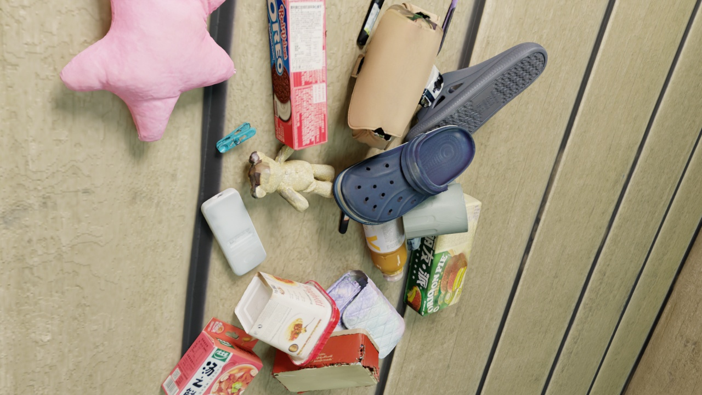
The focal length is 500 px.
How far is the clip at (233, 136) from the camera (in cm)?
65.7
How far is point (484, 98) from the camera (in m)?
0.814
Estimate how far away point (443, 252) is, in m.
0.979
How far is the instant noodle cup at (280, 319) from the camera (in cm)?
78.2
